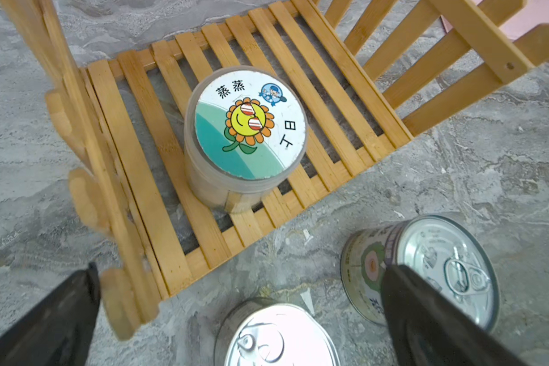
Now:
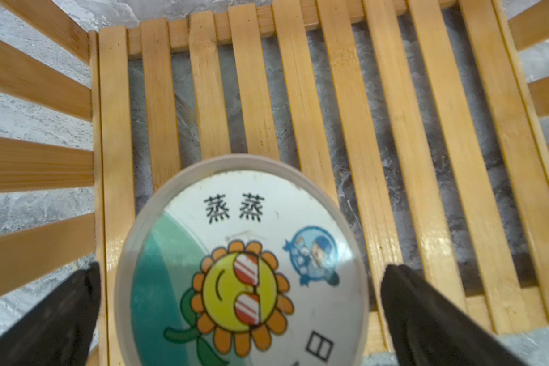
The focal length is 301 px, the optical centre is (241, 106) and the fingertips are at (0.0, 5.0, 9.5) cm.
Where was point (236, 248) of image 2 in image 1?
[239, 103]
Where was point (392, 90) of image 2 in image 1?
[283, 59]
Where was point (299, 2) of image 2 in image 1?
[217, 25]
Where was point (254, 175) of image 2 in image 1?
[233, 73]
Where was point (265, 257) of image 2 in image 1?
[253, 102]
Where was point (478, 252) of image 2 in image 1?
[354, 128]
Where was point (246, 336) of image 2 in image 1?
[259, 134]
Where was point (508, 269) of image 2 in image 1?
[368, 128]
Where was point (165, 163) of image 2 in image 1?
[164, 137]
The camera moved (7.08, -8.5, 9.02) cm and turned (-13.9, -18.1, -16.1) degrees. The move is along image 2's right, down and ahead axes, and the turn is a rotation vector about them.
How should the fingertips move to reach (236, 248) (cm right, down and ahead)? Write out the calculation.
Same point in image 1: (239, 103)
Lens distortion: small
Without the rotation = (239, 103) rotated by (13.9, 18.1, 16.1) degrees = (350, 40)
Parallax in y = 40 − 248 = -208 px
Pixels from centre = 40 − 106 = -66 px
Depth = (focal length × move down − pixels from centre × move ahead) ÷ parallax = (301 × (-8.5) − (-66) × 9.02) ÷ (-208) = (-2558.5 − (-595.32)) ÷ (-208) = -1963.18 ÷ (-208) = 9.4 cm
Right of the camera ≈ -0.1 cm
Down from the camera ≈ 4.2 cm
Offset = (right, down, depth) − fingertips = (-0.1, 4.2, 9.4) − (0.0, 5.0, 9.5) = (-0.1, -0.8, -0.1) cm
Would closing now pinch that exact spot? yes
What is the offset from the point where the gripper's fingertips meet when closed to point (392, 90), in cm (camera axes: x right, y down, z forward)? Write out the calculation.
Same point in image 1: (283, 59)
Lens distortion: small
Without the rotation = (283, 59) rotated by (13.9, 18.1, 16.1) degrees = (420, 1)
Parallax in y = 1 − 90 = -89 px
Pixels from centre = 1 − 106 = -105 px
Depth = (focal length × move down − pixels from centre × move ahead) ÷ parallax = (301 × (-8.5) − (-105) × 9.02) ÷ (-89) = (-2558.5 − (-947.1)) ÷ (-89) = -1611.4 ÷ (-89) = 18.1 cm
Right of the camera = (x − centre x) × depth ÷ focal length = (392 − 241) × 18.1 ÷ 301 = 9.1 cm
Down from the camera = (y − centre y) × depth ÷ focal length = (90 − 106) × 18.1 ÷ 301 = -1.0 cm
Offset = (right, down, depth) − fingertips = (9.1, -1.0, 18.1) − (0.0, 5.0, 9.5) = (9.1, -6.0, 8.6) cm
Would closing now pinch that exact spot? no
